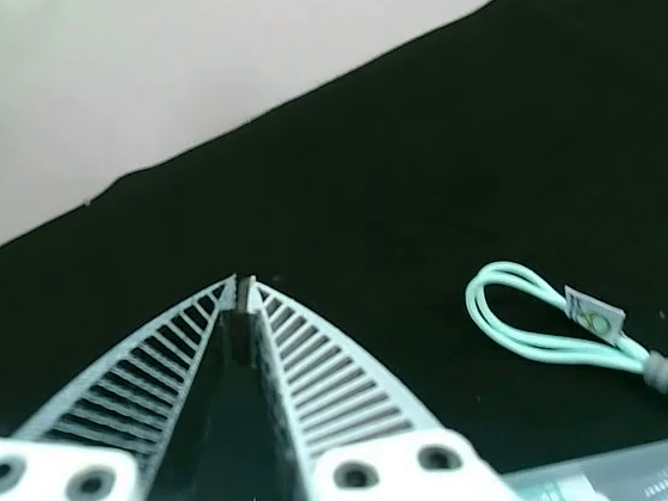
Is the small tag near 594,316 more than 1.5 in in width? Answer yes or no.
no
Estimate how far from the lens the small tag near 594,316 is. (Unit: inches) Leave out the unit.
11.2
